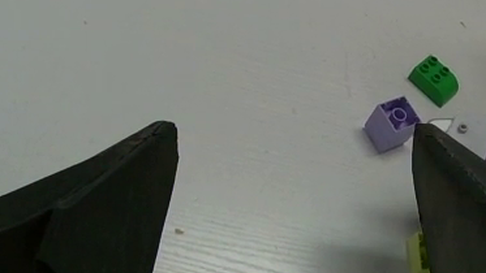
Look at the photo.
- To shove the green lego @ x=433, y=74 toward the middle of the image, which side of it do you press on, right or left?
- right
- Suppose a fan blew on the green lego @ x=433, y=74 from the side that faces the centre of the picture. Which way would it get pushed, right or left?
- right
